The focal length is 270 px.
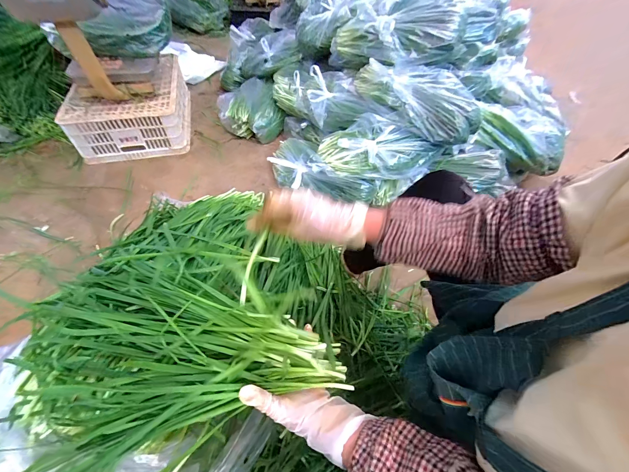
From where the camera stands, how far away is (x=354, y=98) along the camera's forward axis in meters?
1.03

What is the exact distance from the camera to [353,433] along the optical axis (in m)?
0.32

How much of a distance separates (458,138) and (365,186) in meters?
0.36

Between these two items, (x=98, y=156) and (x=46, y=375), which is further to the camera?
(x=98, y=156)

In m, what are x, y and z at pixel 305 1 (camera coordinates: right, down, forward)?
(-0.041, -1.071, 1.244)

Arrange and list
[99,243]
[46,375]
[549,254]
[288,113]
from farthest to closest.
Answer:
1. [288,113]
2. [99,243]
3. [46,375]
4. [549,254]

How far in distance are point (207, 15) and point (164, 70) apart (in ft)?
3.73

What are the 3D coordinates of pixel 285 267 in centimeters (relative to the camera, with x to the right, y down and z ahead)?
(-6.1, 6.7, 57.3)

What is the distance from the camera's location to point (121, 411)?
0.34 m

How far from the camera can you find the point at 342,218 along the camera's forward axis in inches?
13.28

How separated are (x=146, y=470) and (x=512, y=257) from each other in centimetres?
51.3

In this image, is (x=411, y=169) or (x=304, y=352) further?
(x=411, y=169)

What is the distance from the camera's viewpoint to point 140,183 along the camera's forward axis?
1.08 metres

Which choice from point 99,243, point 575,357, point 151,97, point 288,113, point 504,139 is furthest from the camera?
point 288,113

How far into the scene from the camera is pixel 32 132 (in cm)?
117.8

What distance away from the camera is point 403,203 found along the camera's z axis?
0.34 m

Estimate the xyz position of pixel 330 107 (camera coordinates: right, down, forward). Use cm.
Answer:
(6.2, -47.9, 101.9)

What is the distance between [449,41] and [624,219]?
1056mm

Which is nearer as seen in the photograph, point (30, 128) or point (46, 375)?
point (46, 375)

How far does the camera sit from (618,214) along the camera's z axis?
20.0cm

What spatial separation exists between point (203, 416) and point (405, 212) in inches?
13.93

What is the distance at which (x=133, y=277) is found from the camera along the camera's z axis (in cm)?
46.0

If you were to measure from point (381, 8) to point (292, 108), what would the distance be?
1.638 ft
